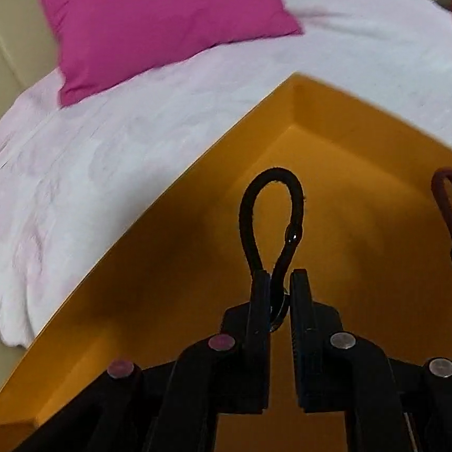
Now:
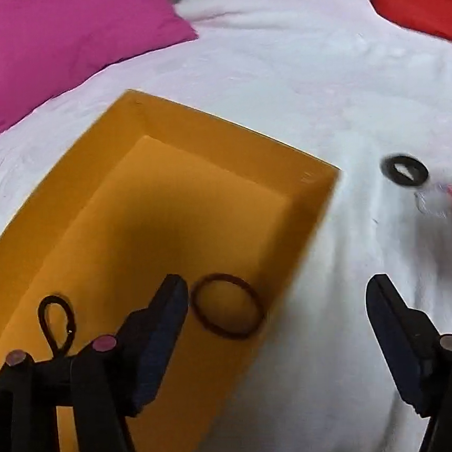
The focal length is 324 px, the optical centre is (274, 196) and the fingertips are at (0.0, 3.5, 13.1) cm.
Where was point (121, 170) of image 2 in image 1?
[265, 160]
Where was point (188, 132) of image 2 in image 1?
[358, 126]
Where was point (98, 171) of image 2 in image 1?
[247, 158]
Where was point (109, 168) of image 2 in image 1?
[255, 157]
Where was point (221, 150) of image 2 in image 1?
[392, 148]
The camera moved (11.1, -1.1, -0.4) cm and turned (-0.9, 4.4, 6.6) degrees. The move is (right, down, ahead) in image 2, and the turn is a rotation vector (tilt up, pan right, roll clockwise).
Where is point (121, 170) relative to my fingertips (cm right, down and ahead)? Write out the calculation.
In image 1: (265, 160)
Lens distortion: too large to triangulate
Depth by eye: about 27.1 cm
Right of the camera: about -13.9 cm
Down from the camera: about -2.4 cm
From the fingertips = (right, down, depth) - fingertips = (-13.9, -2.4, 27.1) - (0.0, 3.5, 13.1) = (-13.9, -5.9, 14.0) cm
Is that point where the fingertips would close? no
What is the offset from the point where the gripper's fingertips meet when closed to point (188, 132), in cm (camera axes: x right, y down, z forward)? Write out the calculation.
In image 1: (358, 126)
Lens distortion: small
With the camera's turn undone = (358, 126) rotated by (0.9, -4.4, -6.6) degrees = (324, 114)
Parallax in x = 324 - 188 = 136 px
Pixels from centre = 324 - 274 = 50 px
Depth = (focal length * move right - pixels from centre * move ahead) / parallax = (324 * 11.1 - 50 * (-0.4)) / 136 = (3596.4 - (-20)) / 136 = 3616.4 / 136 = 26.6 cm
Right of the camera: about -7.3 cm
Down from the camera: about -5.4 cm
From the fingertips = (right, down, depth) - fingertips = (-7.3, -5.4, 26.6) - (0.0, 3.5, 13.1) = (-7.3, -8.9, 13.5) cm
Is that point where the fingertips would close? no
